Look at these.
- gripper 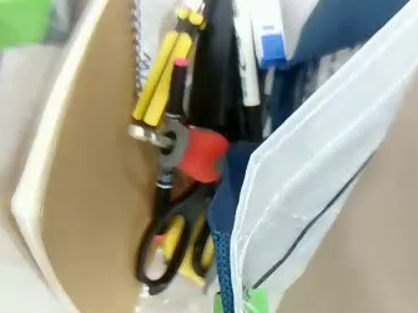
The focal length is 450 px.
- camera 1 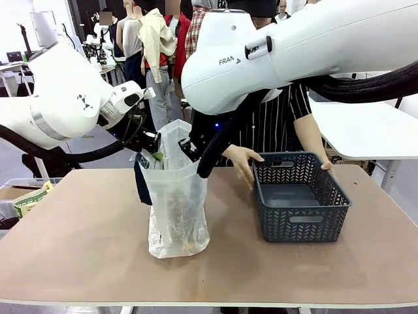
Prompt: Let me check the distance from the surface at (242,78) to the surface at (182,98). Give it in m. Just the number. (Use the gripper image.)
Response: 0.04

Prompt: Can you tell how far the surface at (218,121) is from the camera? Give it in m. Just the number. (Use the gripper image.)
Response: 0.26

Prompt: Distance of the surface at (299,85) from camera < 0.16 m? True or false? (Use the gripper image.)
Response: false

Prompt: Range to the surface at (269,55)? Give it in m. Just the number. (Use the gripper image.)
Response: 0.25

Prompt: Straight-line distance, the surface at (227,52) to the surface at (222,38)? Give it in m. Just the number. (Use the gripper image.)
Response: 0.01

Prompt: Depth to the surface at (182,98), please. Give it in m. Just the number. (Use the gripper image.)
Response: 0.26

